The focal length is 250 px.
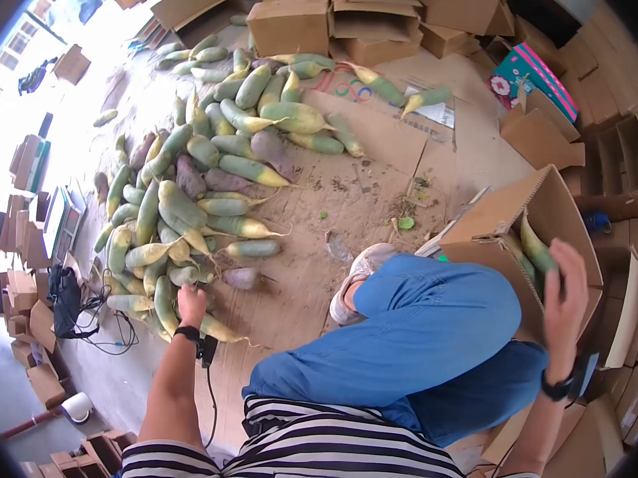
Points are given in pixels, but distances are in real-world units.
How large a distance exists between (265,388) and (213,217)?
0.499 meters

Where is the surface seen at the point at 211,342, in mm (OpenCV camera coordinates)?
(-225, 218, 449)

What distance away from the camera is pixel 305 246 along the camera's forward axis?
2.284 ft

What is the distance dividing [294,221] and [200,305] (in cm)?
35.2

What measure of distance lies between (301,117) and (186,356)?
616mm

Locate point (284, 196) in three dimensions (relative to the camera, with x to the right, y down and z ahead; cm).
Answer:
(-10.1, -12.6, 71.3)

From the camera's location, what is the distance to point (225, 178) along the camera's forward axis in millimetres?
668

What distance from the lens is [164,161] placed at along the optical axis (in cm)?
56.2

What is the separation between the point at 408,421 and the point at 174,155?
0.917 m

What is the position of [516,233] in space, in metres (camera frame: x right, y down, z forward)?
(0.495, -0.016, 0.469)

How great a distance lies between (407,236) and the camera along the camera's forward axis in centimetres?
69.1

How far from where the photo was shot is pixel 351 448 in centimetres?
18.5

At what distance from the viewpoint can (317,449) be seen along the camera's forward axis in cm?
18.4

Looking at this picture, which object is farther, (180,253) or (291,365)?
(180,253)

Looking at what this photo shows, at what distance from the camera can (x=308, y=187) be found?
711 millimetres

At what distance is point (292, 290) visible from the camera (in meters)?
0.689

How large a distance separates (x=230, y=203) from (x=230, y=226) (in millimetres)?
70

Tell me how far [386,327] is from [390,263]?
9.27 inches

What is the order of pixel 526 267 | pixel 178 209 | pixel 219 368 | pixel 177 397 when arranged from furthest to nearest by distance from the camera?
pixel 219 368 → pixel 178 209 → pixel 526 267 → pixel 177 397

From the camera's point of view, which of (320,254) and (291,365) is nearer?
(291,365)

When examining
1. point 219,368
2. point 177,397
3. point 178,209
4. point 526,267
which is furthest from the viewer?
point 219,368

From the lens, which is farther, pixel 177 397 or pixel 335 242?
pixel 335 242

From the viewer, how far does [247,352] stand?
0.688 m
